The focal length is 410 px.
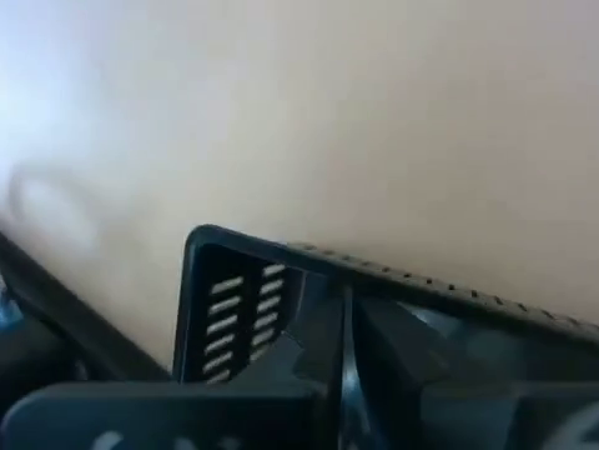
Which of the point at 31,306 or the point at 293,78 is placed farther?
the point at 31,306

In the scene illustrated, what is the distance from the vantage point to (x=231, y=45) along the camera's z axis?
16.1 cm

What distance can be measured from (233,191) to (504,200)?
0.105 metres

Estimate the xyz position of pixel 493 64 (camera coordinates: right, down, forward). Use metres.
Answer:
(0.062, -0.051, 0.126)

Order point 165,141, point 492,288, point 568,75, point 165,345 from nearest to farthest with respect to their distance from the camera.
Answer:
point 568,75 < point 492,288 < point 165,141 < point 165,345

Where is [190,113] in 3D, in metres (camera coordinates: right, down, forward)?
(-0.047, -0.048, 0.175)

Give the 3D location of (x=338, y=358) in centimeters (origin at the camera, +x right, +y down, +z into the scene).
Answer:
(0.7, 2.2, 6.7)

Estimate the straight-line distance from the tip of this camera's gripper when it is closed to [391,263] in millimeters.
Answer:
50

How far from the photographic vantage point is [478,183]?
13.5 cm

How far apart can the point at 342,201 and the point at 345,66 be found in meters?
0.049

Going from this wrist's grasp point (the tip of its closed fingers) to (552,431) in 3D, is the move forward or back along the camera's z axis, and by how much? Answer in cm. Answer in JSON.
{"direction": "back", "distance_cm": 7.4}

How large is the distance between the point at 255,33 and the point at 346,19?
0.036m

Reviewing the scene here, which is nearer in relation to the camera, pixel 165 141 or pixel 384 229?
pixel 384 229

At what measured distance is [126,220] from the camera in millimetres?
202

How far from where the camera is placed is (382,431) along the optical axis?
0.075m

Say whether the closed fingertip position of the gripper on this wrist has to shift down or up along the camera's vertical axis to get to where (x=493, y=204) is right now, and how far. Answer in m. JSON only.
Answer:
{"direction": "up", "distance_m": 0.027}

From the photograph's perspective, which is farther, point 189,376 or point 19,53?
point 19,53

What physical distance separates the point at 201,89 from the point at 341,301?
11.9 cm

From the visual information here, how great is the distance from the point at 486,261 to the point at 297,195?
0.244 feet

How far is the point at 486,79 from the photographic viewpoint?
128 mm

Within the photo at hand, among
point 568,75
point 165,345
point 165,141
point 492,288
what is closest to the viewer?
point 568,75

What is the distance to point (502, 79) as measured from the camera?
12.6cm

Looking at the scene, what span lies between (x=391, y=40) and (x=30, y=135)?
0.629ft

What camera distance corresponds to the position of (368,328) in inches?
3.20

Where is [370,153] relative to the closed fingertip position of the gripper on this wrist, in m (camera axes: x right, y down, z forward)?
(0.013, -0.046, 0.039)

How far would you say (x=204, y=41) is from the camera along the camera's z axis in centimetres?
16.5

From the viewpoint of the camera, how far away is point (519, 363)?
0.139 m
